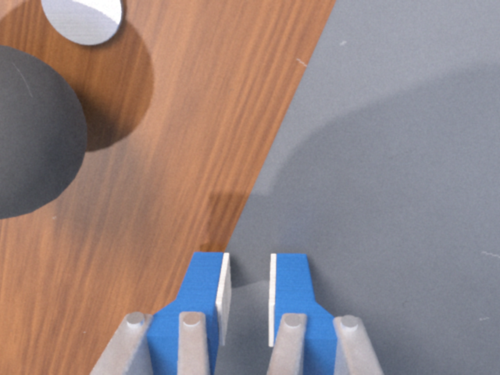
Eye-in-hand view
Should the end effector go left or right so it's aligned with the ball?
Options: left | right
left
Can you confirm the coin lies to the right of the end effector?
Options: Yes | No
No
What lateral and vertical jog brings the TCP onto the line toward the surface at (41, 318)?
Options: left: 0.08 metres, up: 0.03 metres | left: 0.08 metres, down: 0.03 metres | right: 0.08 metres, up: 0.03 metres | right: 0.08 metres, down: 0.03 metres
left: 0.08 metres, down: 0.03 metres
